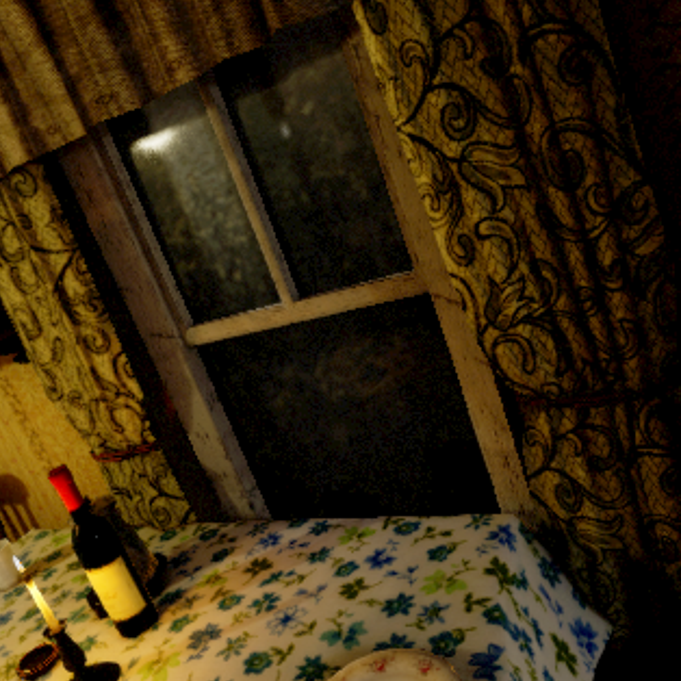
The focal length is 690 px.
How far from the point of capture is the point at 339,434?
2087mm

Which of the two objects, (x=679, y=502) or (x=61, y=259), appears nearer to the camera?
(x=679, y=502)

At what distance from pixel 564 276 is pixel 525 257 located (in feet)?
0.28

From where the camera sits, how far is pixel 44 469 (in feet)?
9.00

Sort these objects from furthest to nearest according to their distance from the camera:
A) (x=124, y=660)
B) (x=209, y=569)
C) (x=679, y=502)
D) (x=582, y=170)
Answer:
(x=209, y=569), (x=124, y=660), (x=679, y=502), (x=582, y=170)

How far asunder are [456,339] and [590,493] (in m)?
0.47

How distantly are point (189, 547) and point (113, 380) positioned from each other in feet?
1.83

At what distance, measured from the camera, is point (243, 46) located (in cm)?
144

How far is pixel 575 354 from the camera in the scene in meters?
1.46

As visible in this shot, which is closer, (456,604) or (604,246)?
(604,246)

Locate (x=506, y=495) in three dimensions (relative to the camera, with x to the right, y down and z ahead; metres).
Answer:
(0.44, 0.41, 1.83)

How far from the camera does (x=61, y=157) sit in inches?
79.0

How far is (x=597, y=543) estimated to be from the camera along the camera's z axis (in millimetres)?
1580

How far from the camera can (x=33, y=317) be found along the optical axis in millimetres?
2138

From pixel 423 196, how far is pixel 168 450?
1.36 meters

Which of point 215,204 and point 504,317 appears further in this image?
point 215,204

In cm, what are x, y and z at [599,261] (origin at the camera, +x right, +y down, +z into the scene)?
(49, -15, 133)

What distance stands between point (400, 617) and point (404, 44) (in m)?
1.15

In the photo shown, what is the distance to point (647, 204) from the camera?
1290 mm

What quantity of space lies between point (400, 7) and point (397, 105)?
180 mm

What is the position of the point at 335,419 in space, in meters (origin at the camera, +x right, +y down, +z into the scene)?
(-0.02, 0.24, 2.07)

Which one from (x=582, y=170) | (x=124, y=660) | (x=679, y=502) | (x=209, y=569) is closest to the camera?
(x=582, y=170)

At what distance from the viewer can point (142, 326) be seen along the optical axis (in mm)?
2141
